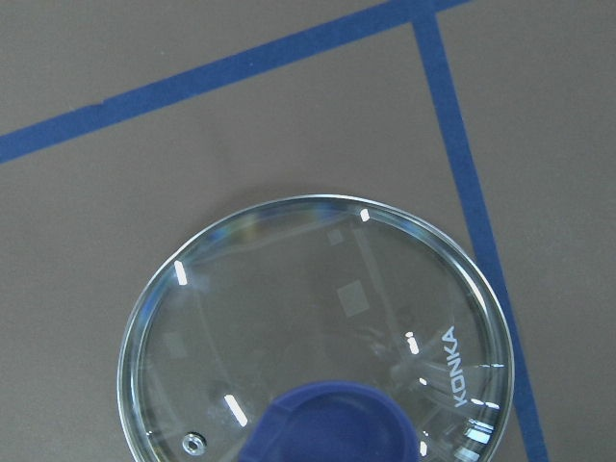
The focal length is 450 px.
Prompt: what depth is the surface at <85, 365> at
Round it. Write numbers in words.
Response: Twenty centimetres

Prompt: Checking: how far is the surface at <261, 245> from my camera right now? Round it. Write numbers in words.
Response: Nineteen centimetres

Prompt: What's the depth of the surface at <68, 237> in this frame? Round it. Write numbers in words.
Response: Nineteen centimetres

Prompt: At what distance from the camera does the surface at <172, 45> appear? Round it. Write numbers in words.
Response: Eighteen centimetres

Prompt: From where this photo was taken, how far away is the surface at <149, 200>? Round it. Write numbers in words.
Response: Nineteen centimetres

